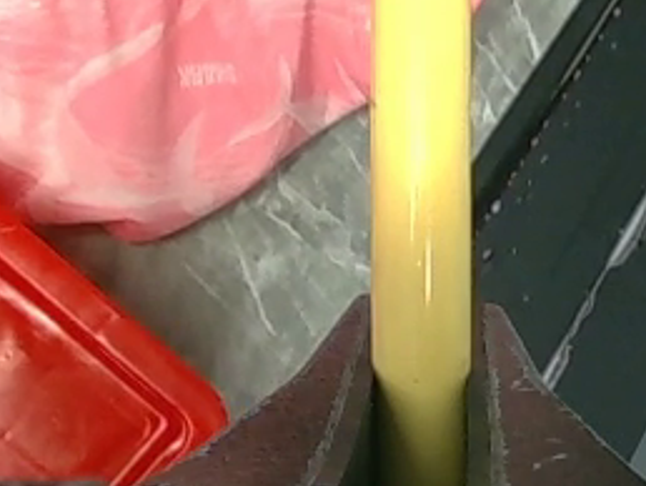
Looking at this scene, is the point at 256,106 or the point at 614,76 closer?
the point at 256,106

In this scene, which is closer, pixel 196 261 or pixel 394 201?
pixel 394 201

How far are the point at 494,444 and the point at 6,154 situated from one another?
0.33 metres

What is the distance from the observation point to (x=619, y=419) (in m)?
0.44

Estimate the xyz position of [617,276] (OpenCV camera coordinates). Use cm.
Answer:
(13.9, 1.6, 45.2)

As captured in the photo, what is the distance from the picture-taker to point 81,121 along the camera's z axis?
0.38m

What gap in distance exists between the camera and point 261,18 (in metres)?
0.40

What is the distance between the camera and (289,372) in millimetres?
431

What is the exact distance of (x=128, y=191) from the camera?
0.39m

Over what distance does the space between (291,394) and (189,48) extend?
30.1 cm

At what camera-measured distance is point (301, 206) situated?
17.36 inches

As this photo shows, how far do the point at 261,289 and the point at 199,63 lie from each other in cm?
10.1

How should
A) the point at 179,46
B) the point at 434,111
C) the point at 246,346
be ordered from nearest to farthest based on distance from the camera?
the point at 434,111
the point at 179,46
the point at 246,346

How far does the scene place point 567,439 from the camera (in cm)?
9.0

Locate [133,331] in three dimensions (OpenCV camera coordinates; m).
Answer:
(-0.062, 0.030, 0.346)

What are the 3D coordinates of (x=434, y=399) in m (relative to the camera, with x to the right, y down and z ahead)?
(0.012, 0.017, 0.108)

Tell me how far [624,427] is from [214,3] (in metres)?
0.26

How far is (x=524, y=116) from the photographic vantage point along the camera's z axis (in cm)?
46.1

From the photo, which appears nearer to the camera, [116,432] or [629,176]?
[116,432]

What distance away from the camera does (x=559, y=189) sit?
45.6 centimetres

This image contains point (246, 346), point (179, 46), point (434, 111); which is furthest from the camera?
point (246, 346)

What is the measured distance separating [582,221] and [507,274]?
0.05 meters

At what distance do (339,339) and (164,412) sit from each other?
253 mm
